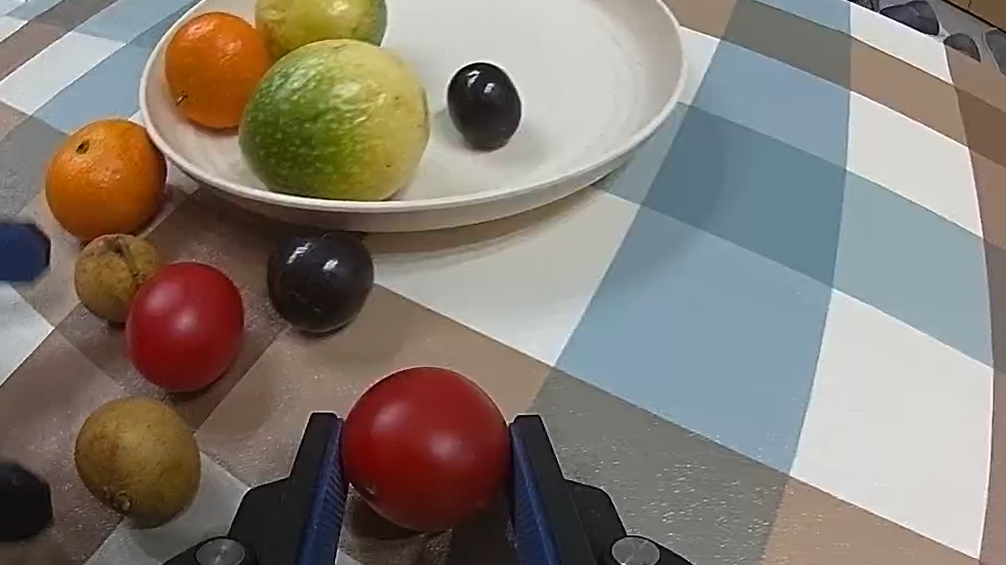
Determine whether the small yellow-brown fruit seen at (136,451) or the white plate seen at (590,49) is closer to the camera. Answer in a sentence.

Out of the small yellow-brown fruit seen at (136,451) and the white plate seen at (590,49), closest to the camera is the small yellow-brown fruit.

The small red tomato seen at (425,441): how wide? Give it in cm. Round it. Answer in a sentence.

The width across the small red tomato seen at (425,441) works out to 3 cm.

